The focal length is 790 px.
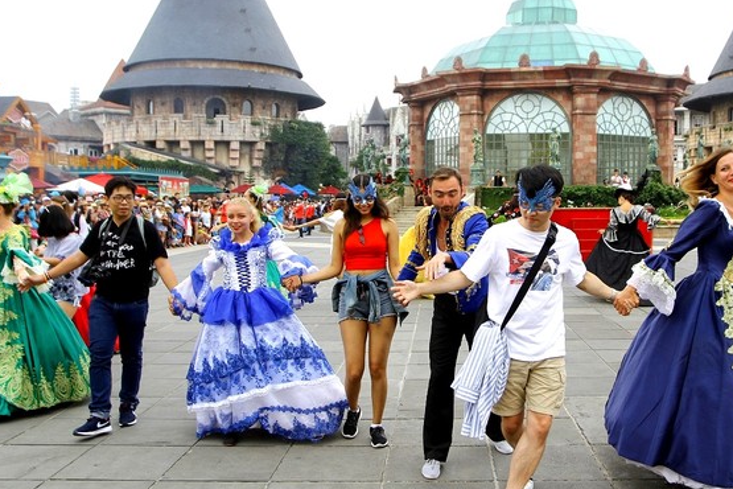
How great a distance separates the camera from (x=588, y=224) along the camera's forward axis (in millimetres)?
14530

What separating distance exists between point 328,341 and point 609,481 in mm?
5092

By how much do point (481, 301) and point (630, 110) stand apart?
3333 cm

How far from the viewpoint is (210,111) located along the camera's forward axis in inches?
2591

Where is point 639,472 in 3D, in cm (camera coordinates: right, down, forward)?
(157, 131, 448)

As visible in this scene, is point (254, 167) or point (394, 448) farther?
point (254, 167)

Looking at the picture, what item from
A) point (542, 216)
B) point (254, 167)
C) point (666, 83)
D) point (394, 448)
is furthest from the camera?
point (254, 167)

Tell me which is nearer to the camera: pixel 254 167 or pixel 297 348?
pixel 297 348

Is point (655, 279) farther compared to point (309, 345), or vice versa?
point (309, 345)

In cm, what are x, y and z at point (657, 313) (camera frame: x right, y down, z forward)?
(161, 39, 430)

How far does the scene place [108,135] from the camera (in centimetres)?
6864

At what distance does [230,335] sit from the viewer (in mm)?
5297

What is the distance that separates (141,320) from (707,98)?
6490 centimetres

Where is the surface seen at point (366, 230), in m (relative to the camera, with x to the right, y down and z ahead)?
(0.00, -0.09, 5.16)

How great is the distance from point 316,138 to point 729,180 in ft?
207

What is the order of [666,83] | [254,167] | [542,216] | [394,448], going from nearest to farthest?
1. [542,216]
2. [394,448]
3. [666,83]
4. [254,167]

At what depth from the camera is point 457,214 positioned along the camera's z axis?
4.71m

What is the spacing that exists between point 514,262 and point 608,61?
36.8 m

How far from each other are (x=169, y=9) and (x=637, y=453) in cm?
6812

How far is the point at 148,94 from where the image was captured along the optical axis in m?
65.9

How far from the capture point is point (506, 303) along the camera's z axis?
153 inches

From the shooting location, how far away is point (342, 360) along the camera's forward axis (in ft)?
26.4

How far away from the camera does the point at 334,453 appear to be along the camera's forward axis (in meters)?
5.02
